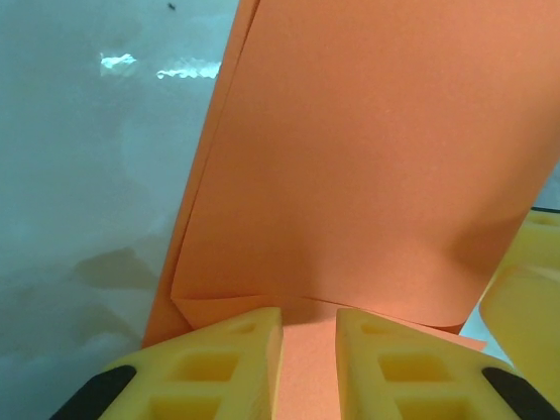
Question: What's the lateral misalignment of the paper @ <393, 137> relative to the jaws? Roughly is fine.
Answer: 18 millimeters to the right

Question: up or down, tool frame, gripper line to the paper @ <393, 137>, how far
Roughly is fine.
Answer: 43 millimeters up

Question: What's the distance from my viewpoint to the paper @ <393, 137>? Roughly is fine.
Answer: 85 millimeters

